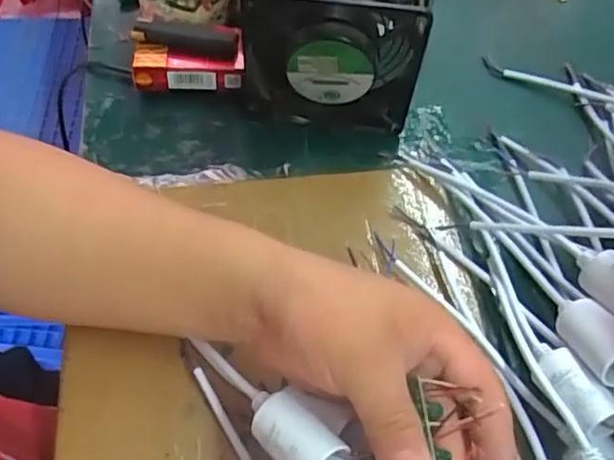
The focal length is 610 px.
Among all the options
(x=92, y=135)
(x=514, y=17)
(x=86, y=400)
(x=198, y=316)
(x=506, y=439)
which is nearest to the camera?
(x=506, y=439)

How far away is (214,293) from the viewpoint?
300 millimetres

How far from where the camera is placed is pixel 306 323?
26.4 centimetres

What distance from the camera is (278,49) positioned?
41.9 centimetres

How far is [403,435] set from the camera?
26.2 cm

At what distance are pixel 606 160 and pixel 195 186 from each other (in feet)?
1.01

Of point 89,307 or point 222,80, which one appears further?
point 222,80

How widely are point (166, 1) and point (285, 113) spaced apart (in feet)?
0.42

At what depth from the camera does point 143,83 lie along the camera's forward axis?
1.500 ft

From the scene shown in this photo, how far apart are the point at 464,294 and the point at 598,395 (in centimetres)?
10.1

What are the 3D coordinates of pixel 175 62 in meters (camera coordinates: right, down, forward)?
(-0.101, -0.128, 0.457)

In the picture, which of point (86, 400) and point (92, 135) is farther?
point (92, 135)

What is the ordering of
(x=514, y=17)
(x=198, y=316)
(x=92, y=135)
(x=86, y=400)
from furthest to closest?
(x=514, y=17)
(x=92, y=135)
(x=86, y=400)
(x=198, y=316)

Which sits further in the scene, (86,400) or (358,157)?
(358,157)

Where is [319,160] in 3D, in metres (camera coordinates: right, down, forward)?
(0.009, -0.055, 0.475)

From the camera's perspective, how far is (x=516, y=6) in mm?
552

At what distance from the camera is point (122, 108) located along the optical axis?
0.47 meters

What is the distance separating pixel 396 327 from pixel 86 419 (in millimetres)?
193

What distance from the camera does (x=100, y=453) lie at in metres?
0.34

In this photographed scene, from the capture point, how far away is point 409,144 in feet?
1.52

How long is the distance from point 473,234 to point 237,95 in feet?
0.66

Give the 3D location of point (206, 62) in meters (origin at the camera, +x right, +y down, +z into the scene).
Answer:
(-0.076, -0.127, 0.453)

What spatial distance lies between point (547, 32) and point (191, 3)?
0.33m
